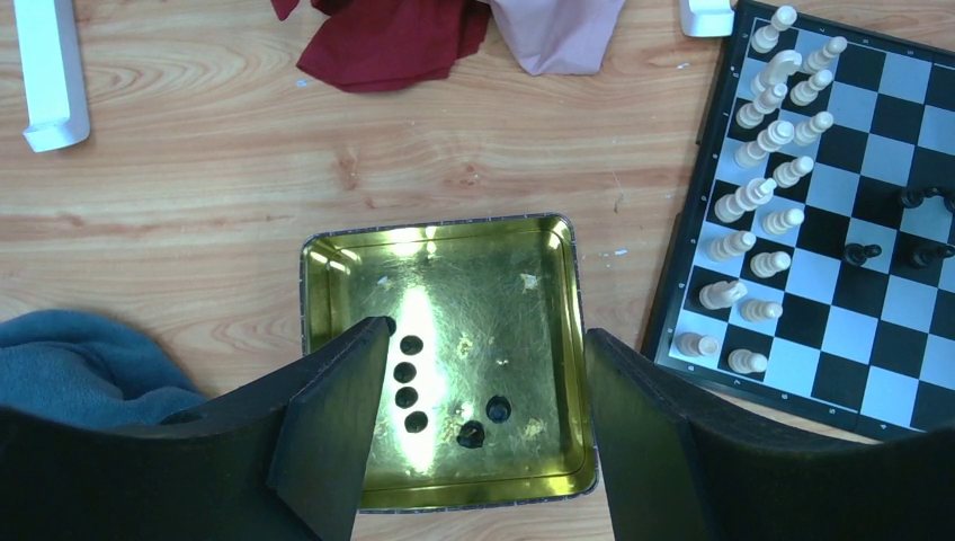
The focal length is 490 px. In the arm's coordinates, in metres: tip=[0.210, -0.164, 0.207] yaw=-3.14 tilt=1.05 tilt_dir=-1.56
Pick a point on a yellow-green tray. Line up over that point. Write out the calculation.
Yellow-green tray: pixel (439, 225)
Where the gripper would land: (490, 349)
Offset right in the picture: about -0.033 m
Offset up in the picture: about 0.074 m
Picture right, in the arm's axes = (cos(yaw), sin(yaw)) = (cos(-3.14), sin(-3.14)) = (-1.000, -0.002)
Picture up, in the arm's axes = (-sin(yaw), cos(yaw)) = (0.002, -1.000)
Move = offset right * picture right + offset up * picture up = -0.033 * (-1.000, -0.002) + 0.074 * (0.002, -1.000) = (0.033, -0.074) m
Target = tip + move = (0.210, -0.164) + (0.033, -0.074) = (0.243, -0.238) m
Distance to move = sqrt(0.033^2 + (-0.074)^2) = 0.081 m
Already lined up (within 0.02 m)? 0.081 >= 0.02, so no
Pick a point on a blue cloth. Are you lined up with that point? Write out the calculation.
Blue cloth: pixel (80, 372)
Where the gripper would land: (490, 349)
Offset right in the picture: about -0.252 m
Offset up in the picture: about -0.021 m
Picture right, in the arm's axes = (cos(yaw), sin(yaw)) = (cos(-3.14), sin(-3.14)) = (-1.000, -0.002)
Picture up, in the arm's axes = (-sin(yaw), cos(yaw)) = (0.002, -1.000)
Move = offset right * picture right + offset up * picture up = -0.252 * (-1.000, -0.002) + (-0.021) * (0.002, -1.000) = (0.252, 0.022) m
Target = tip + move = (0.210, -0.164) + (0.252, 0.022) = (0.462, -0.142) m
Distance to move = sqrt(0.252^2 + 0.022^2) = 0.253 m
Lined up (within 0.02 m)? 0.253 >= 0.02, so no
